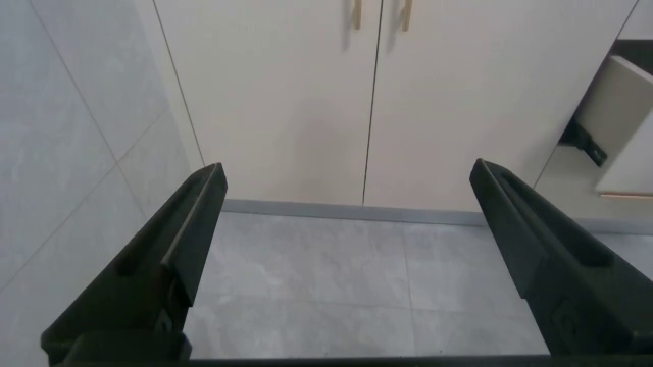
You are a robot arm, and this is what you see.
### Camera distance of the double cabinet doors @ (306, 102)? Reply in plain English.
Roughly 689 millimetres.

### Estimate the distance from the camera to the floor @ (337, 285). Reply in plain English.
Roughly 846 millimetres.

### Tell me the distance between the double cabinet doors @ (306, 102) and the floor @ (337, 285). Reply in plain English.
Just about 461 millimetres.

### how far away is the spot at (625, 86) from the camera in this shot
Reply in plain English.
Close to 556 millimetres.

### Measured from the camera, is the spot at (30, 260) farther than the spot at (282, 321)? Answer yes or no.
No

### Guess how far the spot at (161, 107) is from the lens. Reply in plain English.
The spot at (161, 107) sits about 674 millimetres away.

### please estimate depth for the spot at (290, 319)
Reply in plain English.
That's 779 millimetres.

